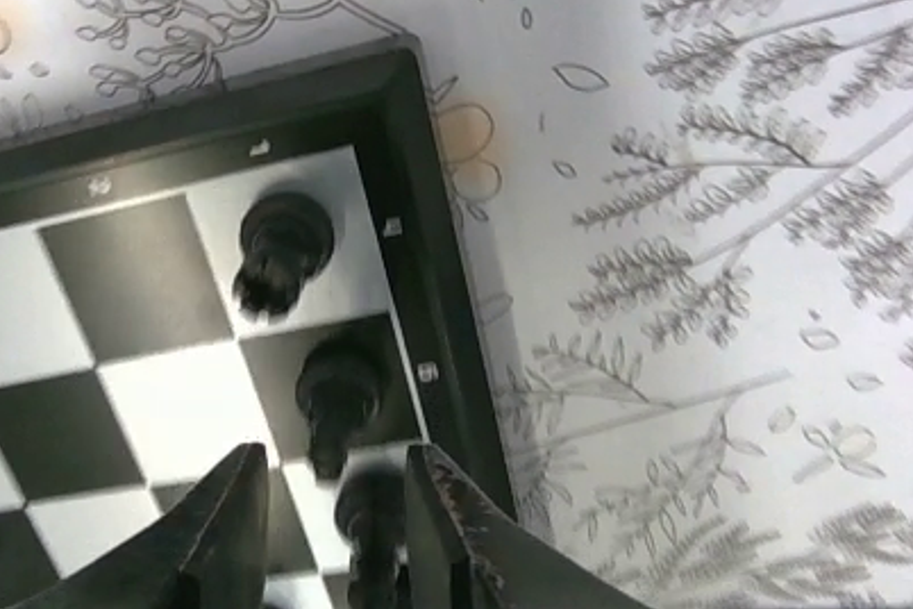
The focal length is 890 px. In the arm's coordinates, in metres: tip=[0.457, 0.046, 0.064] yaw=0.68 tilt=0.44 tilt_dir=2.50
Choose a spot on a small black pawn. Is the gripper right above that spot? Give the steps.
Small black pawn: at (289, 237)
Spot straight below the gripper: (345, 403)
Offset right in the image ≈ -0.009 m
Offset up in the image ≈ 0.034 m
Image right, in the arm's axes = (cos(yaw), sin(yaw)) = (cos(0.68), sin(0.68)) = (0.778, 0.629)
Image up, in the arm's axes = (-sin(yaw), cos(yaw)) = (-0.629, 0.778)
Move = offset right * image right + offset up * image up = -0.009 * (0.778, 0.629) + 0.034 * (-0.629, 0.778) = (-0.028, 0.021) m
New position = tip + move = (0.457, 0.046) + (-0.028, 0.021) = (0.429, 0.067) m
Distance to move = sqrt((-0.028)^2 + 0.021^2) = 0.035 m
Lined up (within 0.02 m)? 0.035 >= 0.02, so no
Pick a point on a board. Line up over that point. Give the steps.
Board: at (66, 366)
Spot straight below the gripper: (345, 403)
Offset right in the image ≈ -0.060 m
Offset up in the image ≈ -0.001 m
Image right, in the arm's axes = (cos(yaw), sin(yaw)) = (cos(0.68), sin(0.68)) = (0.778, 0.629)
Image up, in the arm's axes = (-sin(yaw), cos(yaw)) = (-0.629, 0.778)
Move = offset right * image right + offset up * image up = -0.060 * (0.778, 0.629) + (-0.001) * (-0.629, 0.778) = (-0.046, -0.039) m
New position = tip + move = (0.457, 0.046) + (-0.046, -0.039) = (0.411, 0.007) m
Distance to move = sqrt((-0.046)^2 + (-0.039)^2) = 0.060 m
Already lined up (within 0.02 m)? 0.060 >= 0.02, so no
